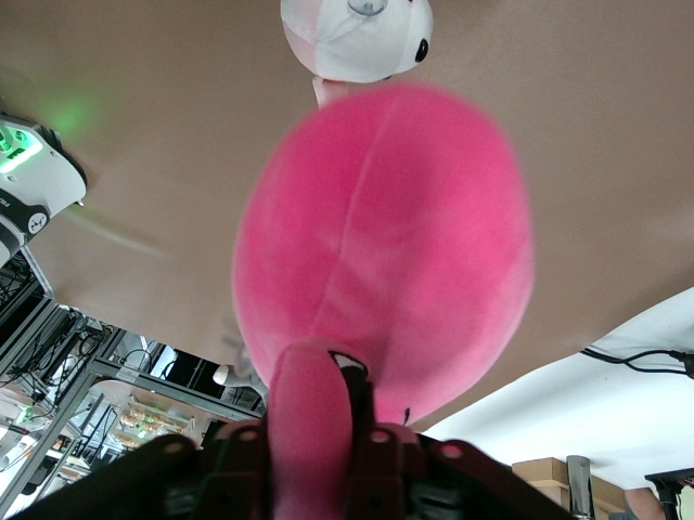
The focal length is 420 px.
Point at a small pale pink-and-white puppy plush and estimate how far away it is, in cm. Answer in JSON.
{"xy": [358, 31], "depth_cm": 28.7}
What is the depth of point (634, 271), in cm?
59.8
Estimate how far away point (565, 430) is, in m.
1.12
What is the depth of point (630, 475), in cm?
126.9
